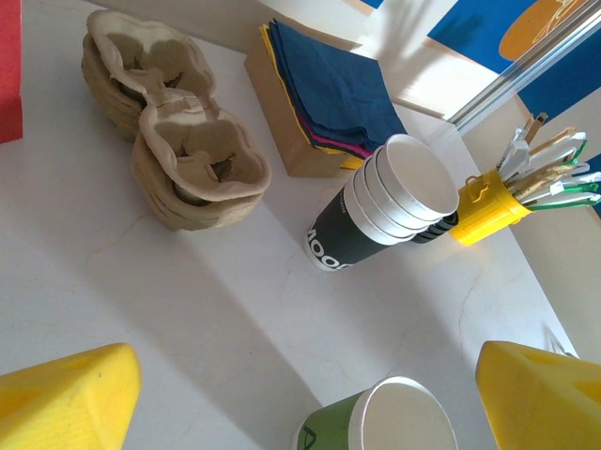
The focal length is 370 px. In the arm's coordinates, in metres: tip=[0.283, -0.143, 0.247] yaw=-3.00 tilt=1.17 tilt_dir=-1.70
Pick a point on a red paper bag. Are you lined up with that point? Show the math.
Red paper bag: at (11, 117)
Where the gripper would land, going straight down: (128, 445)
Offset right in the picture ≈ -0.152 m
Offset up in the picture ≈ 0.213 m
Picture right, in the arm's axes = (cos(yaw), sin(yaw)) = (cos(-3.00), sin(-3.00)) = (-0.990, -0.141)
Picture up, in the arm's axes = (-sin(yaw), cos(yaw)) = (0.141, -0.990)
Move = offset right * picture right + offset up * picture up = -0.152 * (-0.990, -0.141) + 0.213 * (0.141, -0.990) = (0.181, -0.189) m
Goal = tip + move = (0.283, -0.143) + (0.181, -0.189) = (0.464, -0.332) m
Distance to move = sqrt(0.181^2 + (-0.189)^2) = 0.262 m
Lined up (within 0.02 m)? 0.262 >= 0.02, so no
